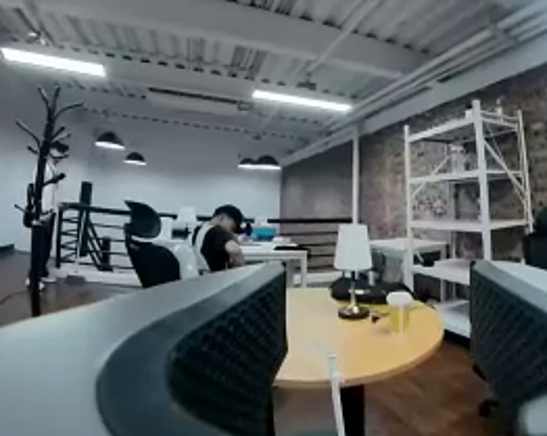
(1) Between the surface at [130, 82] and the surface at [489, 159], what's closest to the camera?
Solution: The surface at [489, 159]
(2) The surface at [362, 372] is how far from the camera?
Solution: 0.84 m
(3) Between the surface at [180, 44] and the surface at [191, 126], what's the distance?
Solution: 2.12 m
